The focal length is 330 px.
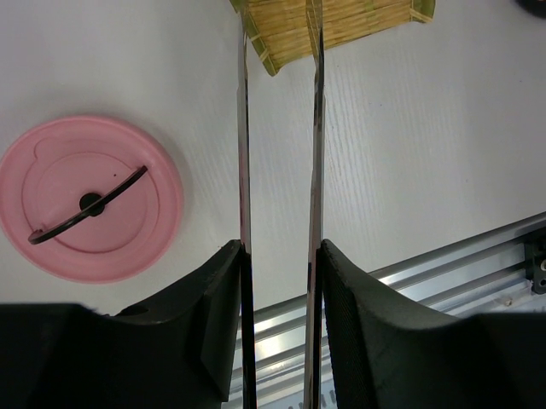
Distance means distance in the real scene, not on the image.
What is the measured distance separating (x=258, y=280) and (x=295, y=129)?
13.2 centimetres

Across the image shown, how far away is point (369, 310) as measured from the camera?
0.073 meters

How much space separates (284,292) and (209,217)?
96mm

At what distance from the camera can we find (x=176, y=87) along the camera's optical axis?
0.240 m

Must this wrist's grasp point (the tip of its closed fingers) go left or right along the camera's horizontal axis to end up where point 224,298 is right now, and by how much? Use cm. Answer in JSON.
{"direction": "left", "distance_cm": 1.7}

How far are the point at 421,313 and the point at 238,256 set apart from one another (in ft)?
0.251

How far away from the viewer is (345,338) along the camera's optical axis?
0.289ft

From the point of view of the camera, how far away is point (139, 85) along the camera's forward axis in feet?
0.771

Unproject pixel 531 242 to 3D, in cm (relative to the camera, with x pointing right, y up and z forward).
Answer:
(25.9, -3.8, 33.5)

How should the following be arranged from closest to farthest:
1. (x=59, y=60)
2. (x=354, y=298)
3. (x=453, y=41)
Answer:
(x=354, y=298) → (x=59, y=60) → (x=453, y=41)

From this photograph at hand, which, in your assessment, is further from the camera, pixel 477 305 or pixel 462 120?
pixel 477 305

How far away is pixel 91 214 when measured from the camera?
0.228 metres

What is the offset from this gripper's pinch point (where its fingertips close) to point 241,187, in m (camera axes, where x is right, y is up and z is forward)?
(-0.030, 0.033, 0.117)

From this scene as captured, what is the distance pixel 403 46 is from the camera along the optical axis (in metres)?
0.266

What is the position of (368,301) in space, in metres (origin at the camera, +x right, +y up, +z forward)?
(0.022, -0.023, 0.081)

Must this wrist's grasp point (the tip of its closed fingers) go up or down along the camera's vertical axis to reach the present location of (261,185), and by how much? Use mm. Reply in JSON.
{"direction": "up", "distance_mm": 35}

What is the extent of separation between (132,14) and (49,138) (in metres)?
0.100

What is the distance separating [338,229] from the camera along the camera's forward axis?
29.4 centimetres

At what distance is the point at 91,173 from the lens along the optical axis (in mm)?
227

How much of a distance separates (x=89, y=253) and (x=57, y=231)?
4.6 cm

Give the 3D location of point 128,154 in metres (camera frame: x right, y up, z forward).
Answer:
(-0.103, 0.035, 0.229)

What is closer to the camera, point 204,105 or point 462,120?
point 204,105

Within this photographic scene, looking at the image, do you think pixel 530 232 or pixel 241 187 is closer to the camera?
pixel 241 187

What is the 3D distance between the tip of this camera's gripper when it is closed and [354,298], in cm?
6.9

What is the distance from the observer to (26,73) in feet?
0.722

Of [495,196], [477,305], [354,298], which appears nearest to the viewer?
[354,298]

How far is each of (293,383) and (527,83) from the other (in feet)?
1.164
